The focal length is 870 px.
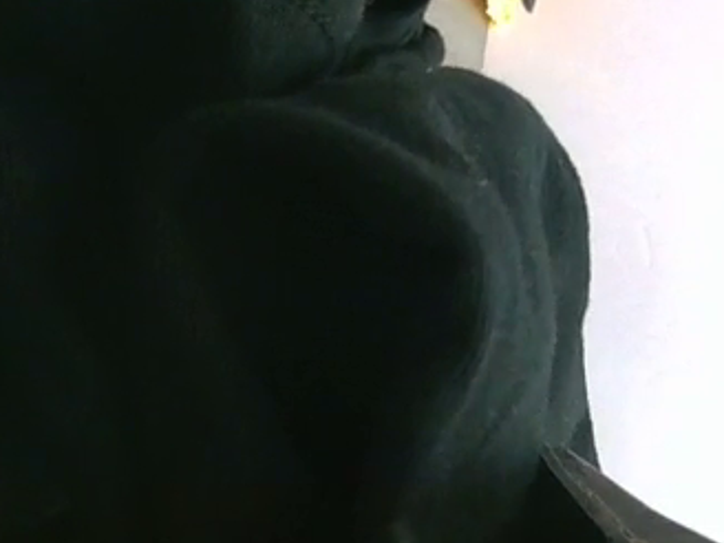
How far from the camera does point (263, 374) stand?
9.2 cm

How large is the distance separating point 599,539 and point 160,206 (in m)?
0.059

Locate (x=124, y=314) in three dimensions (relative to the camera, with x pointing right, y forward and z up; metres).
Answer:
(-0.024, 0.090, -0.005)

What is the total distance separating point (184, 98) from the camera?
9.2cm

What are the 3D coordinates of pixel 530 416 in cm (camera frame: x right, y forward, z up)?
(2.3, 11.4, -1.9)

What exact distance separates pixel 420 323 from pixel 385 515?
2.0cm

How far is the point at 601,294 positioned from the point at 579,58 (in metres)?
0.187

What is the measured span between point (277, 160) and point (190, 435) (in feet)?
0.097

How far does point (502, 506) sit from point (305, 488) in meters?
0.028

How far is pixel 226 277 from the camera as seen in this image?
91mm

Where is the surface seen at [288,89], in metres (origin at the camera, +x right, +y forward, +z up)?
(-0.008, 0.100, 0.020)

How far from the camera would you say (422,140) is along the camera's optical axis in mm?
100

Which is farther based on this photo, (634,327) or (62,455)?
(634,327)

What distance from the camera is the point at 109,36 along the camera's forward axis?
0.087m

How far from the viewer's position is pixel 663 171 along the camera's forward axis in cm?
68.4

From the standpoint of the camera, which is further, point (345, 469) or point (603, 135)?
point (603, 135)

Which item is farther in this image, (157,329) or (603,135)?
(603,135)

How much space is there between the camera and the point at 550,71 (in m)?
0.694

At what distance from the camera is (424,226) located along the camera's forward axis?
3.50 inches

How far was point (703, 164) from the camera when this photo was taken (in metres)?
0.677

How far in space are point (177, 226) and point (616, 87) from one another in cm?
65.0
